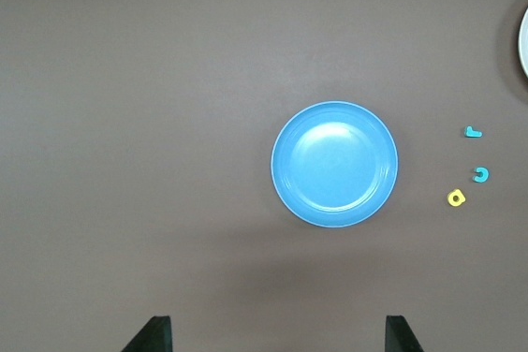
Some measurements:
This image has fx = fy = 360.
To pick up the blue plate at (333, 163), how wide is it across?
0.197 metres or so.
